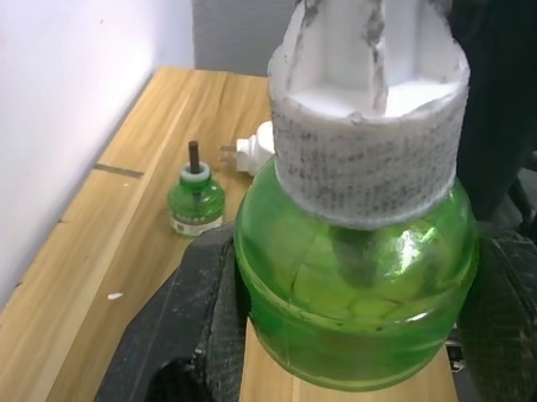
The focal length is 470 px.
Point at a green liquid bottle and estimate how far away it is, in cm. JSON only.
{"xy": [355, 307], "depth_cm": 6.8}
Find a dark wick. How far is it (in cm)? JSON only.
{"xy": [195, 161], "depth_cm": 32.9}
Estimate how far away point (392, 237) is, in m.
0.066
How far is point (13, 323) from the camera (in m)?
0.278
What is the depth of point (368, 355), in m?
0.074
